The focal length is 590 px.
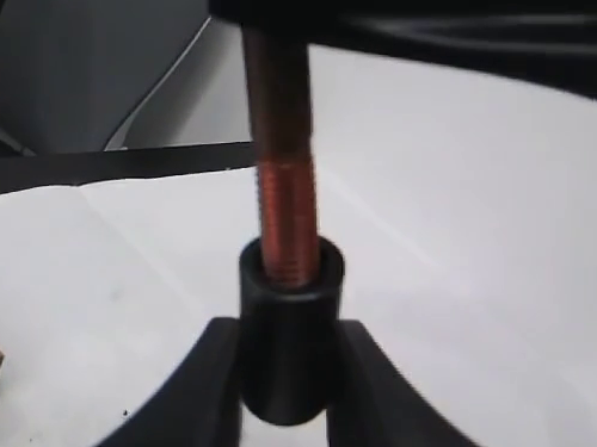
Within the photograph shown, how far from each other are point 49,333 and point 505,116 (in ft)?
1.861

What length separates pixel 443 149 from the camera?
78.3 centimetres

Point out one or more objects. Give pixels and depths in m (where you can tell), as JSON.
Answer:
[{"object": "held bolt", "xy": [281, 169]}, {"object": "sleeve", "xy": [290, 342], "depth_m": 0.099}]

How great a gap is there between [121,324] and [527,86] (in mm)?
534

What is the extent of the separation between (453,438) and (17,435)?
361mm

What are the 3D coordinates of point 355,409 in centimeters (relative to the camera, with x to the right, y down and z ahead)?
(0.8, 2.8, 8.9)

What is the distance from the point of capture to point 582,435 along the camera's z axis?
62.1 centimetres

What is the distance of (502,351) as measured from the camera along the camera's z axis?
69.4 centimetres

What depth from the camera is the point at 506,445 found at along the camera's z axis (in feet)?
1.831

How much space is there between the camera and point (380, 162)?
840 mm

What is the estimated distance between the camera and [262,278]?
0.324 feet

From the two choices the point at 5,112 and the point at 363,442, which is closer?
the point at 363,442

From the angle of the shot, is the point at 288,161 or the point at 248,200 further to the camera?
the point at 248,200

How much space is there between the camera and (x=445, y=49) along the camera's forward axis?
0.214ft

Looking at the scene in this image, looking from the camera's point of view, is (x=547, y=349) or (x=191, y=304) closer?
(x=191, y=304)

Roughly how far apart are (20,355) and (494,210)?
0.574 meters

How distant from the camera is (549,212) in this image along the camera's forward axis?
0.723 m

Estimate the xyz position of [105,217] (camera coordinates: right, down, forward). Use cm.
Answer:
(-19.3, -0.6, 58.5)
